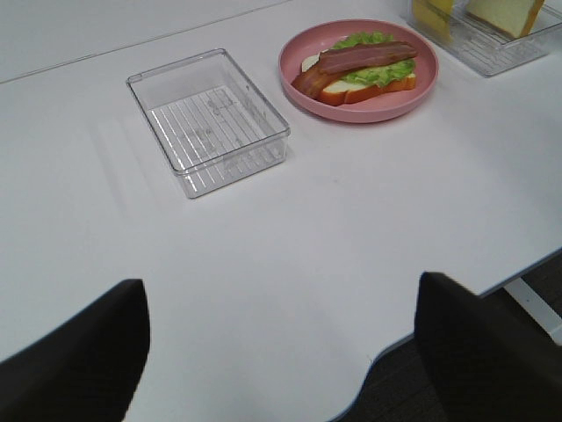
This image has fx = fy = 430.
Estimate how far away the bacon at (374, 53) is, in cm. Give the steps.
Actual size ~ 13.3 cm
Edge pixels: (317, 64), (414, 47)
Size in the image = sqrt((414 - 317)**2 + (64 - 47)**2) = 98 px
Depth = focal length * actual size / size in the image = 430 * 13.3 / 98 = 58.4 cm
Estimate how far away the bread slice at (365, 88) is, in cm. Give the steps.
Actual size ~ 12.9 cm
Edge pixels: (318, 96), (415, 80)
Size in the image = sqrt((415 - 318)**2 + (96 - 80)**2) = 98 px
Depth = focal length * actual size / size in the image = 430 * 12.9 / 98 = 56.6 cm
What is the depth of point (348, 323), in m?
0.371
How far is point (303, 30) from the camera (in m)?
0.628
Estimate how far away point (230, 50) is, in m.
0.659
